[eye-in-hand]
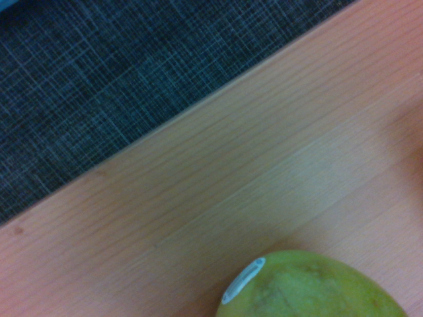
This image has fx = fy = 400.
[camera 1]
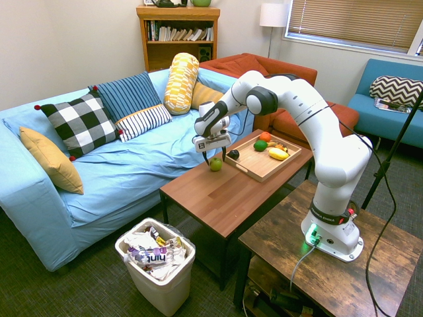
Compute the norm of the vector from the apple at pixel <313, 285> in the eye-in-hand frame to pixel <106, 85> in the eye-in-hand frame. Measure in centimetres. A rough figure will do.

That's roughly 48 cm.

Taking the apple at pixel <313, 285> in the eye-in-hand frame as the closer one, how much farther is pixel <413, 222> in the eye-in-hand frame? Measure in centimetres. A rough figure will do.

5 cm farther.

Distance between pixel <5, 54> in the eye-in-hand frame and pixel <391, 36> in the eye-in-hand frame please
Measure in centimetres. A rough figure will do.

Somewhere around 51 cm.

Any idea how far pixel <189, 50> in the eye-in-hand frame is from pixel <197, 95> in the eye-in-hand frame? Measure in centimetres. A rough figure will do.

I'd say 6 cm.

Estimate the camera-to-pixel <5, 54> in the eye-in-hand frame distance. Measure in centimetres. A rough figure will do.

The camera is 53 cm from pixel <5, 54> in the eye-in-hand frame.

